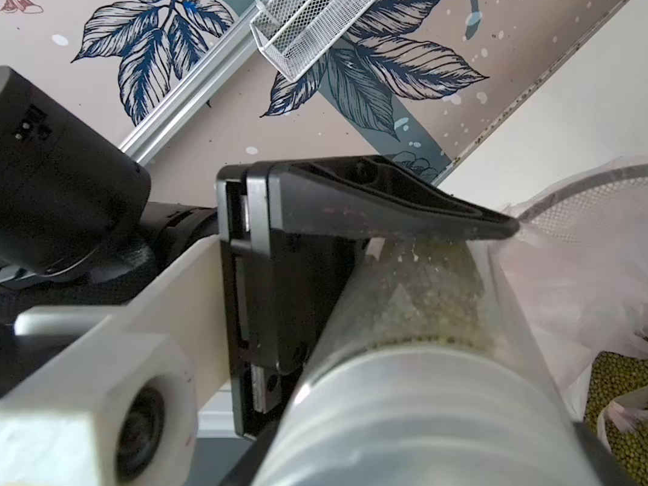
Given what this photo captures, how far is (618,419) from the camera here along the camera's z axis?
352 millimetres

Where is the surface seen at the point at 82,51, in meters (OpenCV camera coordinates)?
(-0.269, -0.211, 0.541)

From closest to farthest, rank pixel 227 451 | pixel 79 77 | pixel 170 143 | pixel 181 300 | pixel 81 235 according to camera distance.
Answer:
pixel 181 300, pixel 81 235, pixel 227 451, pixel 79 77, pixel 170 143

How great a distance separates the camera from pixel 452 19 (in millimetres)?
585

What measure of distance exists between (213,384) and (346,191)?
77mm

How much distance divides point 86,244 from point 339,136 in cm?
51.4

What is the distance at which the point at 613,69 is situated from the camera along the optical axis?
20.48 inches

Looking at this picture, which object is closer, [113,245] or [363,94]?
[113,245]

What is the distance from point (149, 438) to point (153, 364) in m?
0.016

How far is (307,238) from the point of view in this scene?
156 millimetres

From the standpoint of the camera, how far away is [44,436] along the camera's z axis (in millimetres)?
88

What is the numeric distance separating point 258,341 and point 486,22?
639 millimetres

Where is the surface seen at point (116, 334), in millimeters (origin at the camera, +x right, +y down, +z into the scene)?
(-45, 19, 108)

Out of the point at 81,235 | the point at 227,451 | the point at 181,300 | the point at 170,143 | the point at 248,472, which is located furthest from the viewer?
the point at 170,143

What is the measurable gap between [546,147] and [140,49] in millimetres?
559

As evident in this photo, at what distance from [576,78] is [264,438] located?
0.685 m

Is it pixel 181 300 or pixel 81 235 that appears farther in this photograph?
pixel 81 235

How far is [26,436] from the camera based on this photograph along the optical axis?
0.088m

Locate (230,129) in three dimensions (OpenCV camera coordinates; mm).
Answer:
(-126, -155, 631)

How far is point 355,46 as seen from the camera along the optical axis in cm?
58.7

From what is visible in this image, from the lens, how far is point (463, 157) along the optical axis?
73.7 centimetres

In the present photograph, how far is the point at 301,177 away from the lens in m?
0.138

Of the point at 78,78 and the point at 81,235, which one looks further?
the point at 78,78
